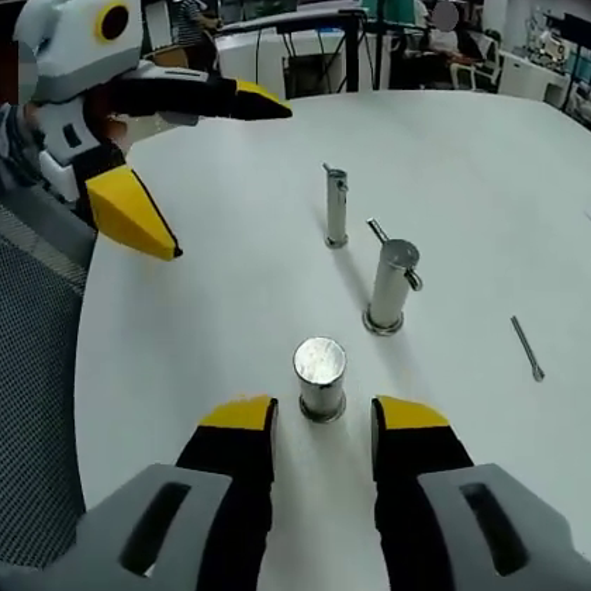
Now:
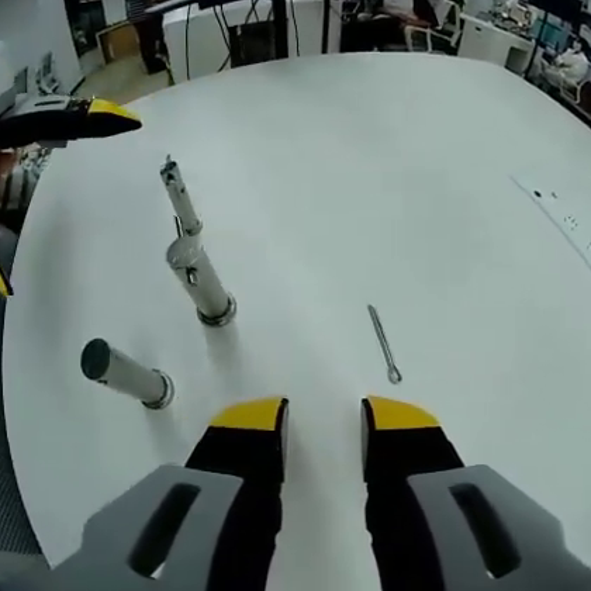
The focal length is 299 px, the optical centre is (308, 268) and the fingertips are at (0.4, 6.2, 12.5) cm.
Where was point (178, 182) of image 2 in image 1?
[343, 191]
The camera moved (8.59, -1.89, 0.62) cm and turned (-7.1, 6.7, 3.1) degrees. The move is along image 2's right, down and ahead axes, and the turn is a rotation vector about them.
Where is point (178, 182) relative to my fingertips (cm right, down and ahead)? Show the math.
Match in image 1: (343, 191)
Lens distortion: too large to triangulate
Depth ≈ 17.8 cm
Right of the camera ≈ -8.6 cm
Down from the camera ≈ -5.7 cm
From the fingertips = (right, down, depth) - fingertips = (-8.6, -5.7, 17.8) - (0.4, 6.2, 12.5) = (-9.0, -11.9, 5.3) cm
Between the fingers? no
